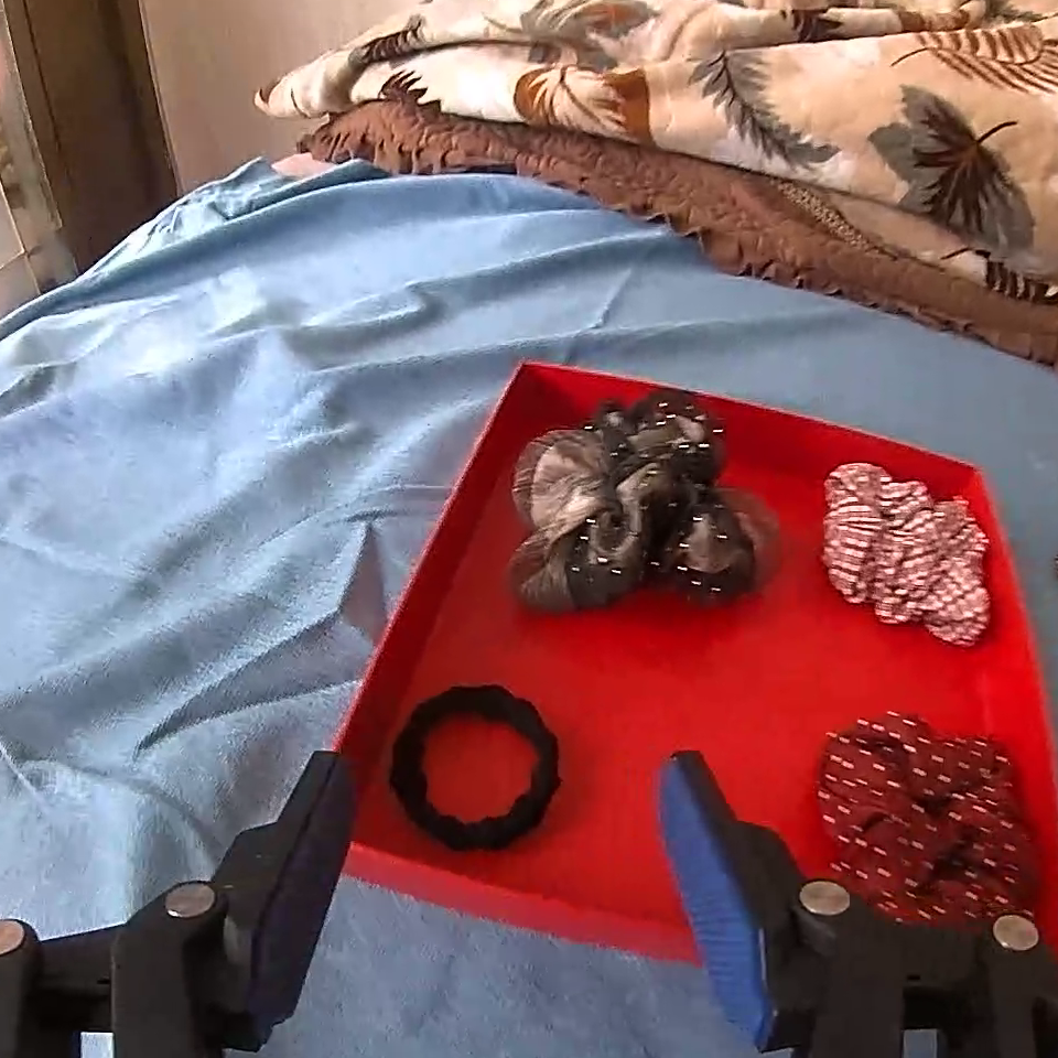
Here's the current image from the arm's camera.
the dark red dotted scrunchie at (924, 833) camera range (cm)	16.4
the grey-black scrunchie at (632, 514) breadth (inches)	3.3
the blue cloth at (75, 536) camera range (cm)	28.6
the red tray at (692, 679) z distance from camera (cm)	23.6
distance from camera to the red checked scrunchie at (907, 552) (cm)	24.0
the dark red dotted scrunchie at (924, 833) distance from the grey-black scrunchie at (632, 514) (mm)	141
